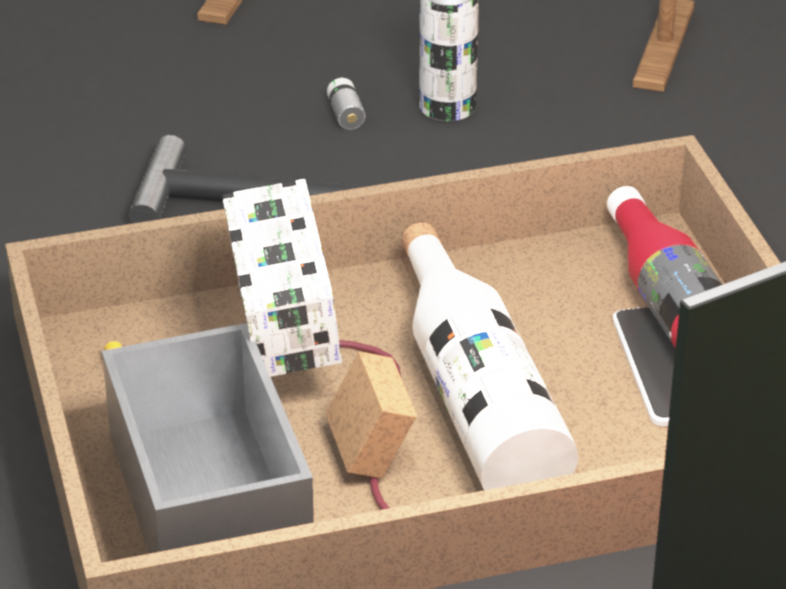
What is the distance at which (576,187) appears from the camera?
1.997 meters

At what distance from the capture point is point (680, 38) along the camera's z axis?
226.3 centimetres

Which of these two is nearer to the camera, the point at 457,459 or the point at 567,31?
the point at 457,459

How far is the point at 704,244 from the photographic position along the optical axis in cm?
199.5

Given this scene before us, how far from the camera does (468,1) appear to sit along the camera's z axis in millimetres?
2086

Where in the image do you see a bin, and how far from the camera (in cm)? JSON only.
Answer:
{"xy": [203, 440], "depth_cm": 179.9}

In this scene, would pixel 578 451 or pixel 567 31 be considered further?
pixel 567 31

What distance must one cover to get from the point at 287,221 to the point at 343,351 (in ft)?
0.464

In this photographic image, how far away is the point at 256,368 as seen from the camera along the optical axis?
1.740 meters

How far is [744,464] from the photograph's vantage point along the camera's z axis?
4.092ft

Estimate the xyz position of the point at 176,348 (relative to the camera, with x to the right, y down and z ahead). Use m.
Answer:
(-0.166, 0.041, 1.767)

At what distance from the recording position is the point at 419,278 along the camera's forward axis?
1.905m

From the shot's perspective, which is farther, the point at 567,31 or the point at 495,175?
the point at 567,31

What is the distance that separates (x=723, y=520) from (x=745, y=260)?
669 mm

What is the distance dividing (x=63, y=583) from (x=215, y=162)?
1.798ft

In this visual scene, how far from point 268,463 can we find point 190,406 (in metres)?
0.085

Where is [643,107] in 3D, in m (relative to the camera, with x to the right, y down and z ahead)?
(0.237, -0.177, 2.185)

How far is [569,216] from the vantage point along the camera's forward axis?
201.4 cm
